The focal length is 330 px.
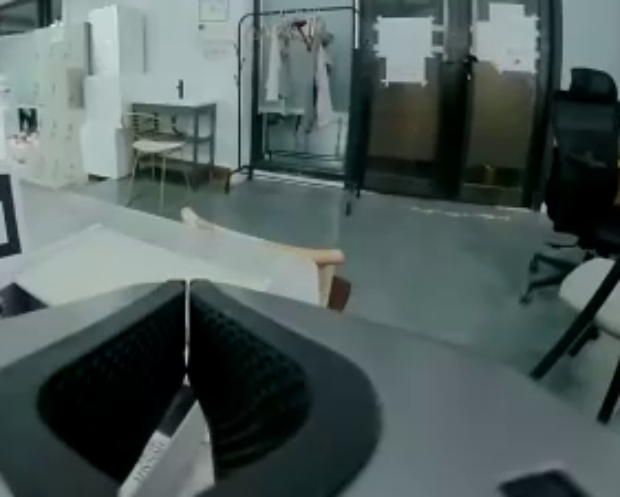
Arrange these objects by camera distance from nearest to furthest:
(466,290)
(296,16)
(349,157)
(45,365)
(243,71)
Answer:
(45,365) < (466,290) < (296,16) < (243,71) < (349,157)

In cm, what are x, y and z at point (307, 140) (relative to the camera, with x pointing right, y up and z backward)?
(1.0, 96.6, -301.8)

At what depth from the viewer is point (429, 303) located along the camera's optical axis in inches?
70.24

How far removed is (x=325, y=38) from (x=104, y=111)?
2.033 metres

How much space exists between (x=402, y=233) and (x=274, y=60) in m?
1.527

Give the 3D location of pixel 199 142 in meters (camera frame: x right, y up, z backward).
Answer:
(-0.913, 0.873, -2.643)

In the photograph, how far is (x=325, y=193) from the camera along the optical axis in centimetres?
296.1

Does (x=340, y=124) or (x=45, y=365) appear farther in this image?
(x=340, y=124)

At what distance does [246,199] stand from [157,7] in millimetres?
2015

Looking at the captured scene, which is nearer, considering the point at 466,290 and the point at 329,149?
the point at 466,290

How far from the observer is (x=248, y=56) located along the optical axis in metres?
2.531

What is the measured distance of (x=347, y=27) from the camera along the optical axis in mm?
2462

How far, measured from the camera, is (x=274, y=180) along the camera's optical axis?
3151 mm

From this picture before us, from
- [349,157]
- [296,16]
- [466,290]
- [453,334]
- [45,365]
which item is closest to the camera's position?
[45,365]

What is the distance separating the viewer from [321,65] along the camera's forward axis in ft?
6.962

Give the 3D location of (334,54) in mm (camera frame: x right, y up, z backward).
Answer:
(292, 1590, -2584)

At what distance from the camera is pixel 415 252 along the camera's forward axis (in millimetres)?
2215

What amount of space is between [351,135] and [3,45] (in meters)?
4.880

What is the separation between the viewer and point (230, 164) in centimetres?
291.5

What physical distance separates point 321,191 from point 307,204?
0.324 metres

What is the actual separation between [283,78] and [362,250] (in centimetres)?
139.7

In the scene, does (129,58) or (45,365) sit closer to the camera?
(45,365)

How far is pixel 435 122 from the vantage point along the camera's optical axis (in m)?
2.724
